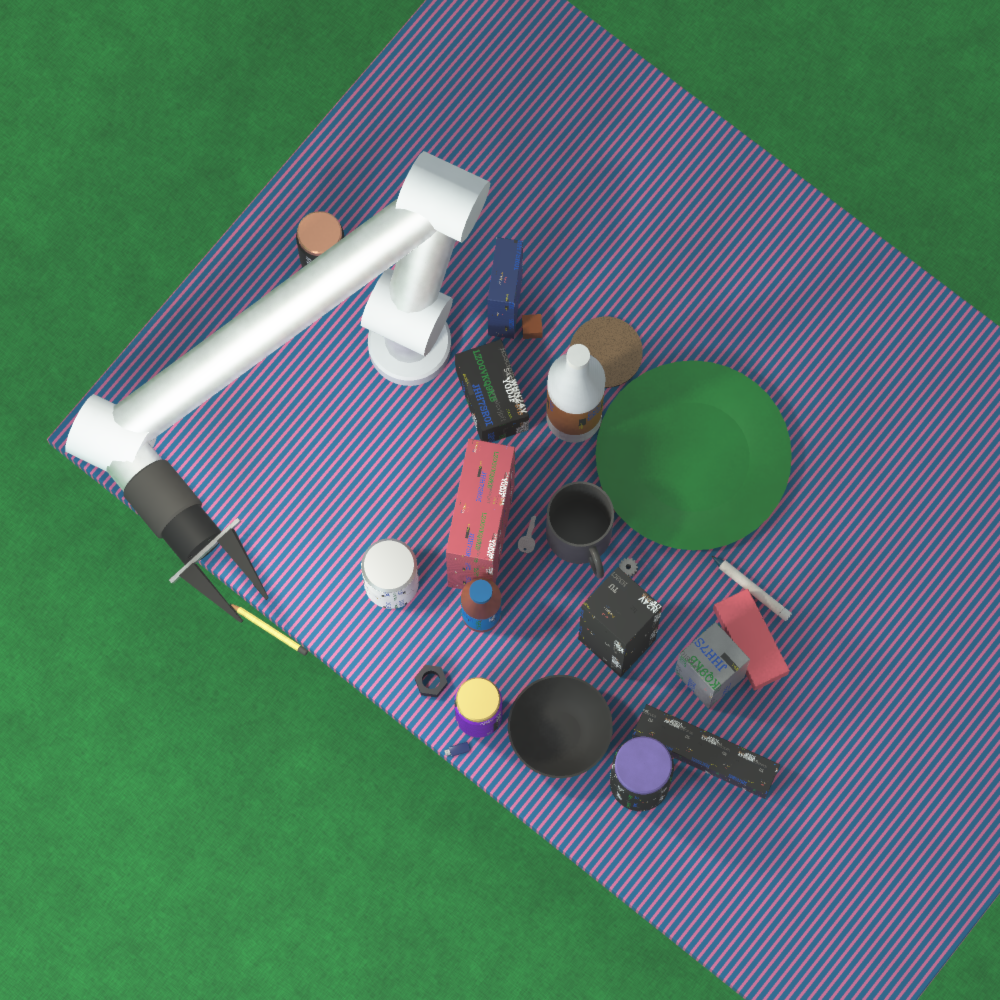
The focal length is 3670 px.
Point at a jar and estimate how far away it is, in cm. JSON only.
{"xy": [478, 707], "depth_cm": 480.9}
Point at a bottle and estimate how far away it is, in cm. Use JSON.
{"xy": [481, 605], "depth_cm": 483.9}
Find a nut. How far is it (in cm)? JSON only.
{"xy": [435, 671], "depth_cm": 492.1}
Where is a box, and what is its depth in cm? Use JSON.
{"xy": [505, 287], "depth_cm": 489.2}
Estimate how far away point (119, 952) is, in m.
5.76
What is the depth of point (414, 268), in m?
4.79
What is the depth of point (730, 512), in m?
4.99
